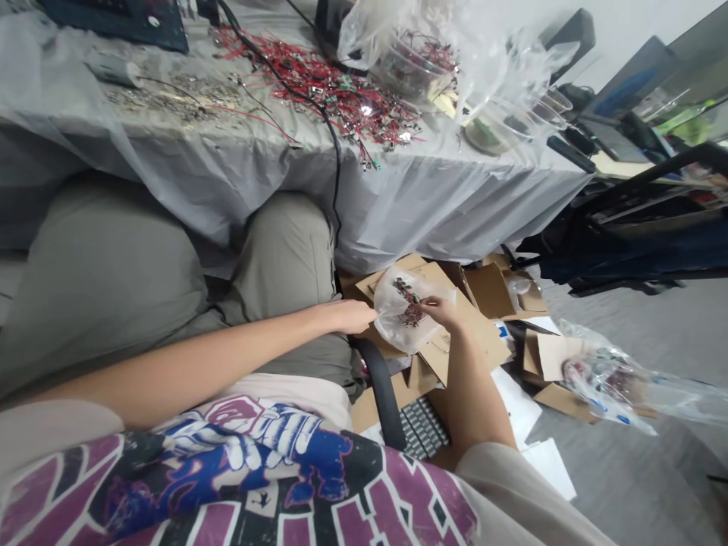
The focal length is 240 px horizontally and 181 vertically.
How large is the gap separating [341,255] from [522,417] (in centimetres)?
122.9

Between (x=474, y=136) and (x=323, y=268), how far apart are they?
17.12 inches

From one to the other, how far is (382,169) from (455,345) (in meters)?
0.465

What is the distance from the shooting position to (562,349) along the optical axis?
1150 mm

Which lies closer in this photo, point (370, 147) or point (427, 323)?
point (370, 147)

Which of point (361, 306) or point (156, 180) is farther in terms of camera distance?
point (361, 306)

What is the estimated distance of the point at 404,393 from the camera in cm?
79.0

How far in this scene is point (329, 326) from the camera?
349 millimetres

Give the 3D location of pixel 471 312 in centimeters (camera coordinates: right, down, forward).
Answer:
(38.2, 18.5, 84.9)

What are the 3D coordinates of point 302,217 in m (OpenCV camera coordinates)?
(-0.112, -0.132, 0.434)

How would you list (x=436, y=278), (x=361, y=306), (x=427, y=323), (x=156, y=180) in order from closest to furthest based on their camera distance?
(x=156, y=180) < (x=361, y=306) < (x=427, y=323) < (x=436, y=278)

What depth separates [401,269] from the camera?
834 mm

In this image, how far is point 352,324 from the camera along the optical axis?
1.224 ft

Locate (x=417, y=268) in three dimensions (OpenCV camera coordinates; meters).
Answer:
(0.196, -0.022, 0.871)

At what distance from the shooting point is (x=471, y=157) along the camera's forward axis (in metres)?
0.430

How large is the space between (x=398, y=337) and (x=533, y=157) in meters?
0.662

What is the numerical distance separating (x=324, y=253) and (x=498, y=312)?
929mm

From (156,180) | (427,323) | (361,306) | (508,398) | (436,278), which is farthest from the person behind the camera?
(508,398)

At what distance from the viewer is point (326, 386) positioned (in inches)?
13.64

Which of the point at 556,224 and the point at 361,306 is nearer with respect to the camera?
the point at 361,306

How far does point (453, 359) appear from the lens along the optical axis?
48.1 cm

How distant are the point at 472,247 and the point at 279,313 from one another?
0.761 meters

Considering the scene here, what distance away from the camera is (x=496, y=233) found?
81.0 cm
